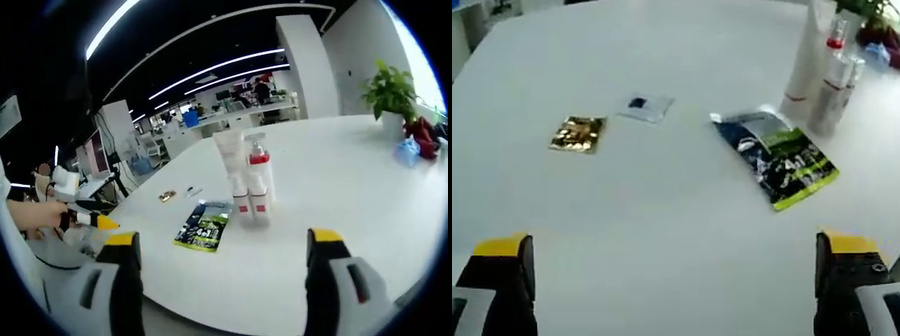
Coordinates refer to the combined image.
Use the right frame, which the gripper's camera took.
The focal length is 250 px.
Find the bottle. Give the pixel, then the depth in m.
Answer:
(838,81), 0.263 m

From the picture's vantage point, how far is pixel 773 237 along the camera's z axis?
0.226 meters

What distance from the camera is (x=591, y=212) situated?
232 millimetres

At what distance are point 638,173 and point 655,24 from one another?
52.3 cm

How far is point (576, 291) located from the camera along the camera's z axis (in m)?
0.179

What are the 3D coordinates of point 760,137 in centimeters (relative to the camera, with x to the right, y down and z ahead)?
(10.9, -3.7, 31.0)

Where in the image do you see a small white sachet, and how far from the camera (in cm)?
(645,106), 34.7 cm

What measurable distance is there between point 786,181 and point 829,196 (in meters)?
0.062

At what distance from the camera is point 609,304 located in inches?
6.94

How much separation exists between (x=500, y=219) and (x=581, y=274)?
0.109m

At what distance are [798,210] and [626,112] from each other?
0.254 meters

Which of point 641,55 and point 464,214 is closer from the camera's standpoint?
point 464,214

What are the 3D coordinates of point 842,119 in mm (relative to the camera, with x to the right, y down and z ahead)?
(293, -72, 363)

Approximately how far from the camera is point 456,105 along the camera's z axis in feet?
1.056

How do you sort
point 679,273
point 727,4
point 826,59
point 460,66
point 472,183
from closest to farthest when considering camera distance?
point 679,273
point 472,183
point 826,59
point 727,4
point 460,66

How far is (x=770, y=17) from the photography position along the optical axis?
0.797 metres

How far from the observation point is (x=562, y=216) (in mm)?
225

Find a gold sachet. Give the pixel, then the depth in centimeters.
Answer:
(576, 132), 30.2 centimeters

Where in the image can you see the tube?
(803,64)

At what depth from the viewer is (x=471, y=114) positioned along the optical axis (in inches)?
12.21

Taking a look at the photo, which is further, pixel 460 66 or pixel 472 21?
pixel 472 21
